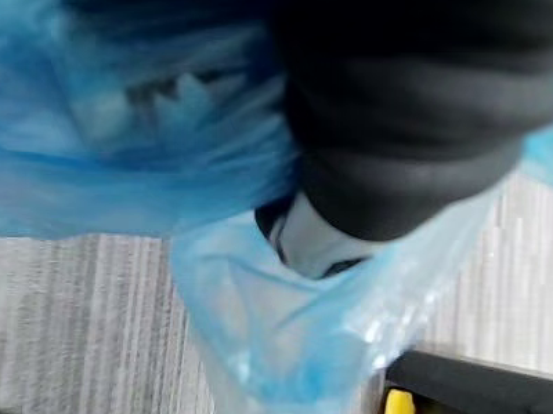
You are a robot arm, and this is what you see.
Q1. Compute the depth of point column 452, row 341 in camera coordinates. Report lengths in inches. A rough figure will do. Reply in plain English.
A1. Somewhere near 45 inches.

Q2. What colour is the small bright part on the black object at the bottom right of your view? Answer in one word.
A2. Yellow

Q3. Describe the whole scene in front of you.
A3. Translucent plastic fills much of the view, lying over a grey streaked floor or carpet. A dark, rounded object with a pale grey part beneath it comes down from the top. Part of another black object sits in the bottom right corner, and the picture is blurry.

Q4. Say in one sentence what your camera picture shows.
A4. It shows a blurry close-up of thin, see-through plastic and a dark, rounded object with a pale grey end, above a grey streaked surface.

